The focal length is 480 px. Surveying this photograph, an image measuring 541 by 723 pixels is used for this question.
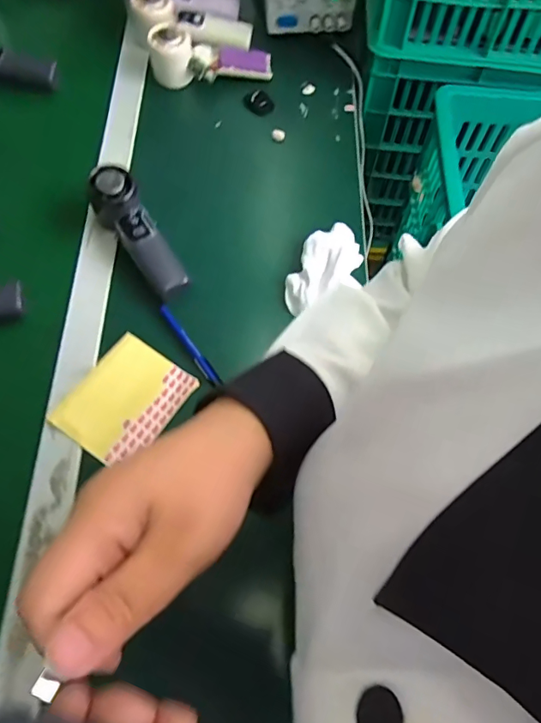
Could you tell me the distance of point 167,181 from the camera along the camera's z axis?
0.691 m

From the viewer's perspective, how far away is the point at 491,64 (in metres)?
0.646

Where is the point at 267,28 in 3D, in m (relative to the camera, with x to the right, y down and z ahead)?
(-0.003, -0.493, 0.734)

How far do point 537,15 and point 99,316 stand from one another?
653mm

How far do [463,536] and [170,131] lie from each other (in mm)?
662

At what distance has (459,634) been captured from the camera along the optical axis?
0.147 meters

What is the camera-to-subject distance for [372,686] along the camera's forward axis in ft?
0.557

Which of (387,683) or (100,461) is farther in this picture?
(100,461)

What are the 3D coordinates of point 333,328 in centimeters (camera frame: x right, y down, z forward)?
(3.7, -1.9, 27.7)

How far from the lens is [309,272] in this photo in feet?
1.807

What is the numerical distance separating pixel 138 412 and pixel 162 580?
343 mm

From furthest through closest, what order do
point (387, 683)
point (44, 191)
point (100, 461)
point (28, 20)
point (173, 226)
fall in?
point (28, 20) → point (173, 226) → point (44, 191) → point (100, 461) → point (387, 683)

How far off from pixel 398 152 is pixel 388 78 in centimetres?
12.7

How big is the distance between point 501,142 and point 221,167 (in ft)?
1.341

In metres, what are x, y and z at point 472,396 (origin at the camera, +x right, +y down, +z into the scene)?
(0.072, 0.012, 0.166)

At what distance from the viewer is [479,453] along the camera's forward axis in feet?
0.523

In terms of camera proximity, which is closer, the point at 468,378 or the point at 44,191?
the point at 468,378

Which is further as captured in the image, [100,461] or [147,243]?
[147,243]

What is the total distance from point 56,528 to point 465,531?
407 mm

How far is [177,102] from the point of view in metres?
0.681

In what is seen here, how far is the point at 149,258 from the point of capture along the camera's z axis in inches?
21.35

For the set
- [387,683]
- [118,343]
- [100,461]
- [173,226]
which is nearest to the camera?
[387,683]

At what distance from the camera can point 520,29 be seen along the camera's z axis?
0.636m
